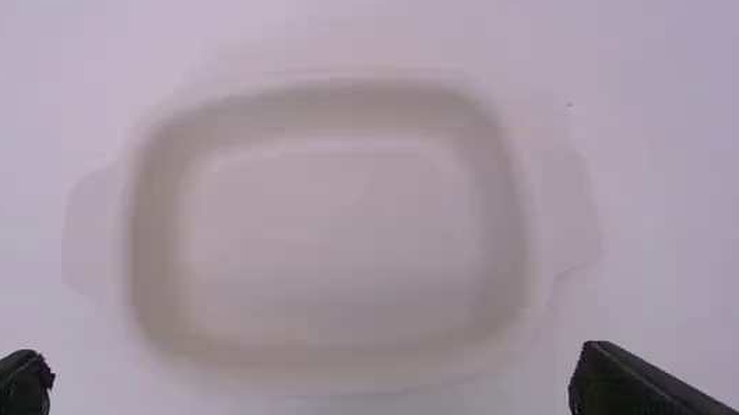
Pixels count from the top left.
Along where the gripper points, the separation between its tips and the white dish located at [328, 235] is 16.7 centimetres.
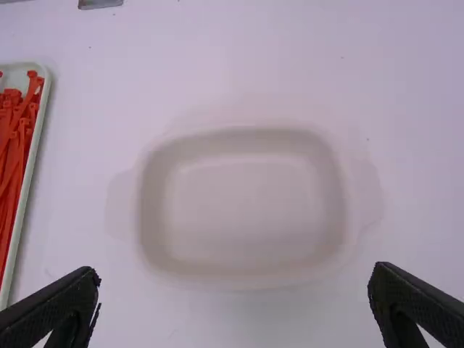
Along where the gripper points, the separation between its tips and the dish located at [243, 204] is 16.9 centimetres.
